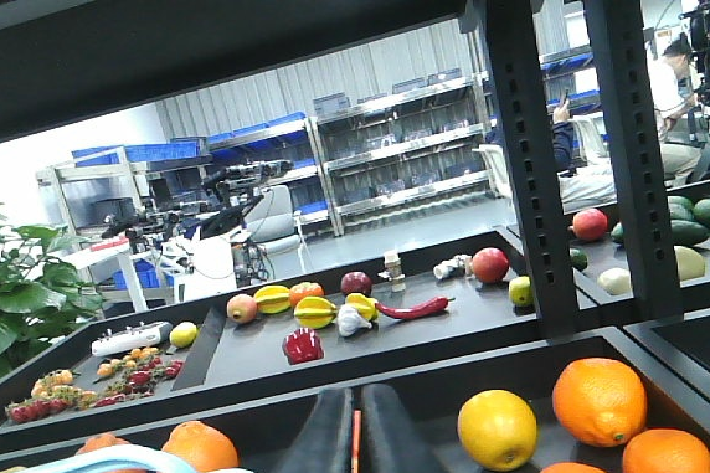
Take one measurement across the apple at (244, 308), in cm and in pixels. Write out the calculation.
Physical span ≈ 7.7 cm
Edges: (226, 308), (257, 308)
Apparent span = 257 − 226 = 31 px
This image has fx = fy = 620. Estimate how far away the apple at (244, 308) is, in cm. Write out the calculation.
Distance from the camera = focal length × physical span / apparent span = 620 × 7.7 / 31 = 154.0 cm
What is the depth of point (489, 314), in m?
1.193
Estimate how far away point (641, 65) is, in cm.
73.2
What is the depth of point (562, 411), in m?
0.681
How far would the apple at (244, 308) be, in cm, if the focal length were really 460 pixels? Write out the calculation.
Distance from the camera = focal length × physical span / apparent span = 460 × 7.7 / 31 = 114.3 cm
